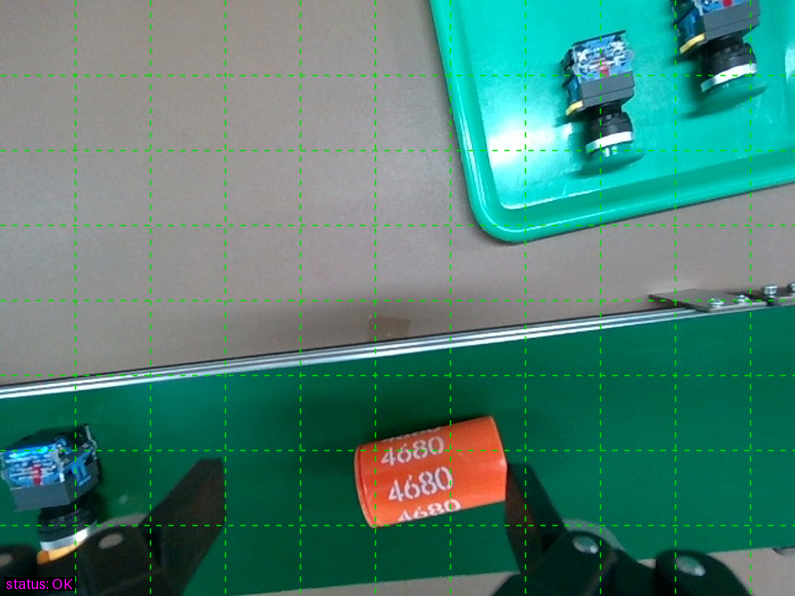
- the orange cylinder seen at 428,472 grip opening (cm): 4.4
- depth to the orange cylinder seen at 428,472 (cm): 25.2
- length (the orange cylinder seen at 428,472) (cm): 7.9
